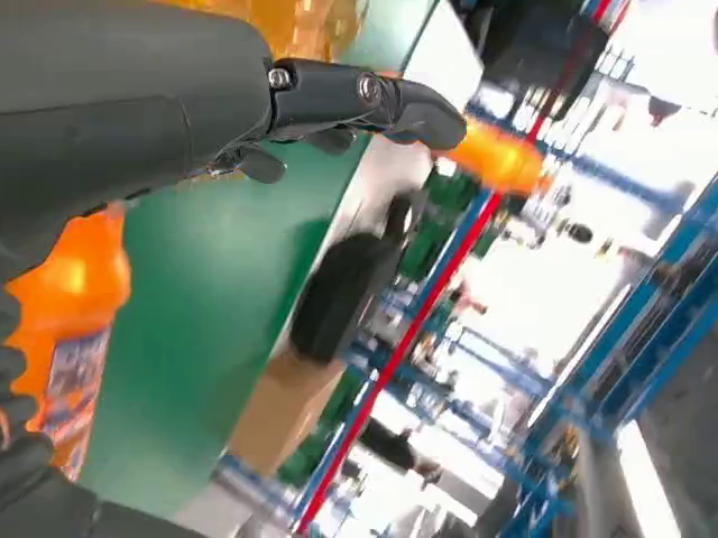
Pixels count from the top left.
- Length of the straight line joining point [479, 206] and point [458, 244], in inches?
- My estimate is 8.1in.
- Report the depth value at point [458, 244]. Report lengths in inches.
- Roughly 89.6in from the viewpoint.
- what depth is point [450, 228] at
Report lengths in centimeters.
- Approximately 231.4cm.
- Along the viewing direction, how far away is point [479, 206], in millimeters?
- I'd say 2184mm.
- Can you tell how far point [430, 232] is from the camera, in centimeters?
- Roughly 233.8cm.
